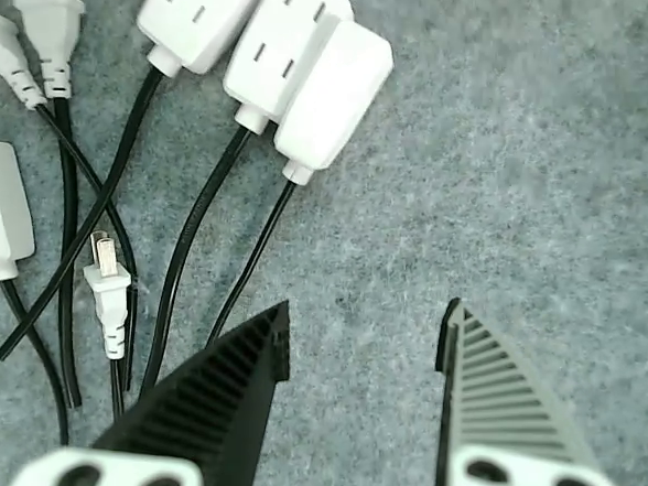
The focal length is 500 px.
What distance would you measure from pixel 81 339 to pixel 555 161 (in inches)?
7.76

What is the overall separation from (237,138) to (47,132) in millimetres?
82

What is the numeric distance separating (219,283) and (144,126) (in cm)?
6.9

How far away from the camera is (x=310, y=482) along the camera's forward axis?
0.672 ft

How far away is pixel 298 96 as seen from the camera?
16.2 centimetres

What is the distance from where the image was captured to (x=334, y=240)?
0.197 m

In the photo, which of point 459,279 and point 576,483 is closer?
point 576,483

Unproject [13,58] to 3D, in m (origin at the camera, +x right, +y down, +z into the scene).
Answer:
(-0.115, -0.068, 0.182)

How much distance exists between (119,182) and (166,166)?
0.020 m

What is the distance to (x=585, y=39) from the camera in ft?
0.584

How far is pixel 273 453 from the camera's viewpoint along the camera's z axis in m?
0.204

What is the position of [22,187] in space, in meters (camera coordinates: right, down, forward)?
(-0.124, -0.023, 0.202)

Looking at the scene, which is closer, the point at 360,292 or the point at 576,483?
the point at 576,483

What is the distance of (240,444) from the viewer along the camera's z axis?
3.82 inches

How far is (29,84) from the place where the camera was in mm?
186

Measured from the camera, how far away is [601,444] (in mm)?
196

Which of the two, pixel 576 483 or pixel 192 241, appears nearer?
pixel 576 483
